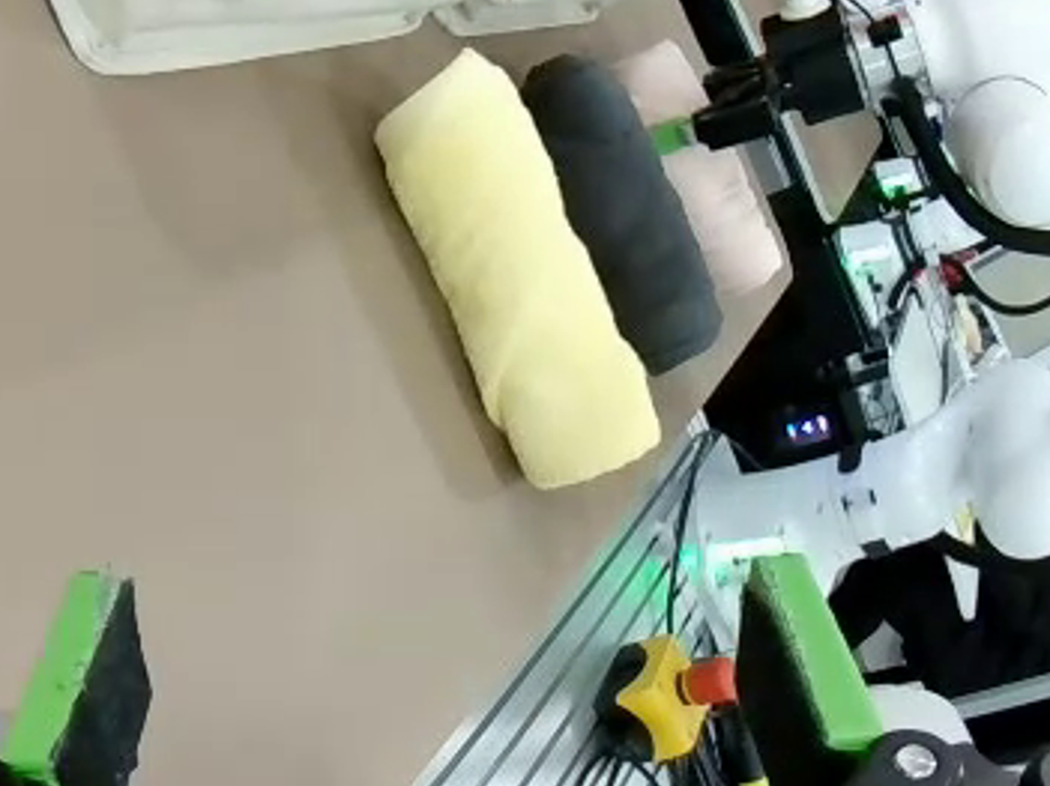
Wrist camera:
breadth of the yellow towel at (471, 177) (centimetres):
7.2
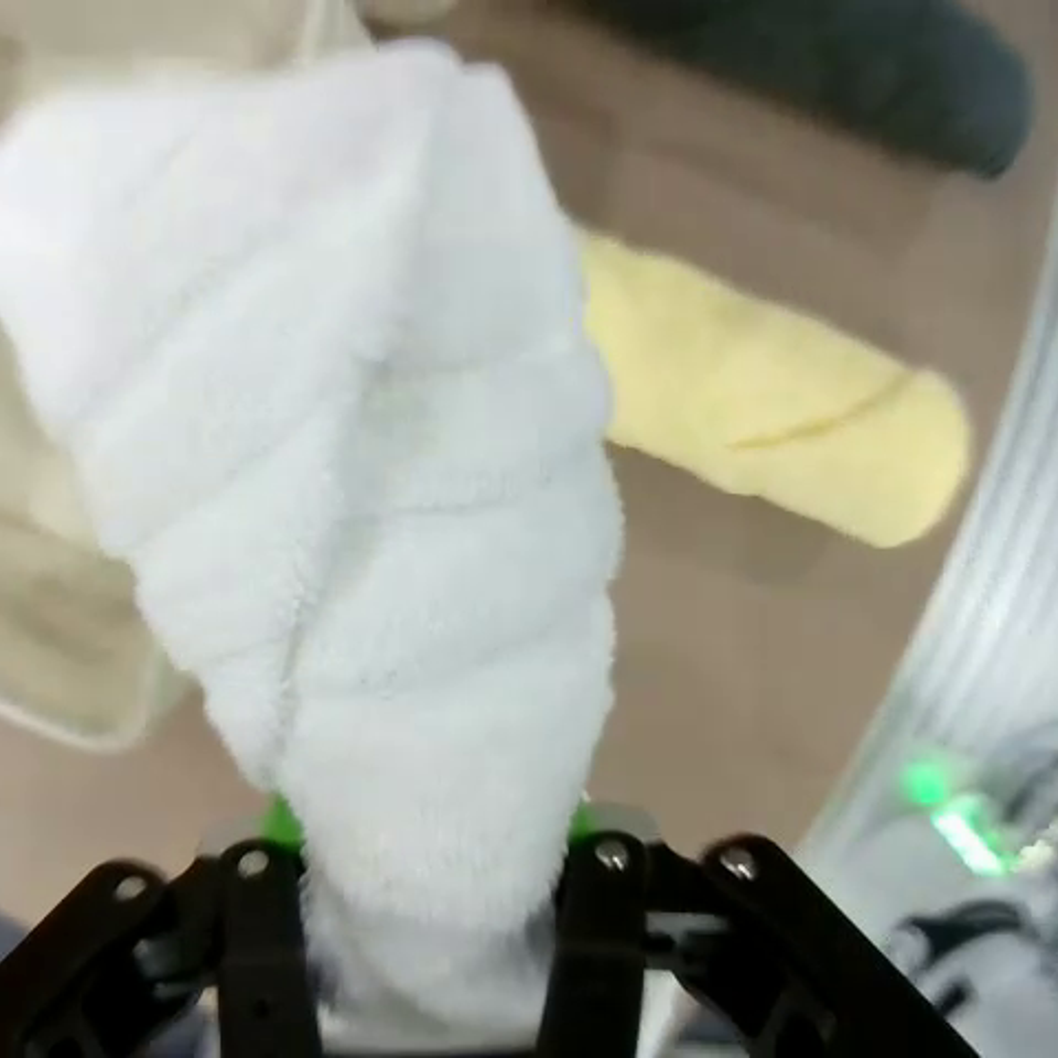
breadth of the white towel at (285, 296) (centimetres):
6.1
